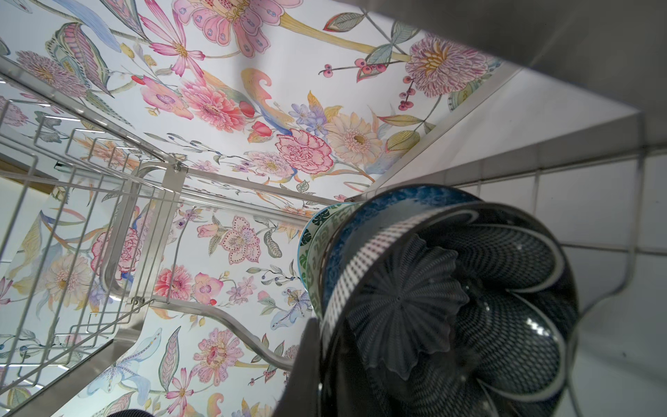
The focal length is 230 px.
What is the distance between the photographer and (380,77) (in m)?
0.305

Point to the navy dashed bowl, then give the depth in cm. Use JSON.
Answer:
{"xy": [451, 307], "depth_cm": 13.0}

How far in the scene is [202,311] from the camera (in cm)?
36.0

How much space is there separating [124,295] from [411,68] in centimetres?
50.7

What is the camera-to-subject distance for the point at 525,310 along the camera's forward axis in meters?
0.109

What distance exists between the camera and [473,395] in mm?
116

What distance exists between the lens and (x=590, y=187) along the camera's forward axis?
104 millimetres

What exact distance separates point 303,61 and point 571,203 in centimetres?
29.8

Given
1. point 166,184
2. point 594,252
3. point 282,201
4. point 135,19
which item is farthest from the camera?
point 282,201

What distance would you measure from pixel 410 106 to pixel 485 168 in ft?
0.699

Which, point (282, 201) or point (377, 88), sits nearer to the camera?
point (377, 88)

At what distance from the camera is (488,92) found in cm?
24.7

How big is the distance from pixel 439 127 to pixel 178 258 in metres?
0.877

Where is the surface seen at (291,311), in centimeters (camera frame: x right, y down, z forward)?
(-11.9, 38.9, 85.0)

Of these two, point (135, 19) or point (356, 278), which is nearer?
point (356, 278)

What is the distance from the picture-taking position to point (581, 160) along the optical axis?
0.353 ft

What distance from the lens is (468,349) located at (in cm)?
12.5

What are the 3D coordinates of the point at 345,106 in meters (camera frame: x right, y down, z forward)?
(0.032, -0.133, 0.364)
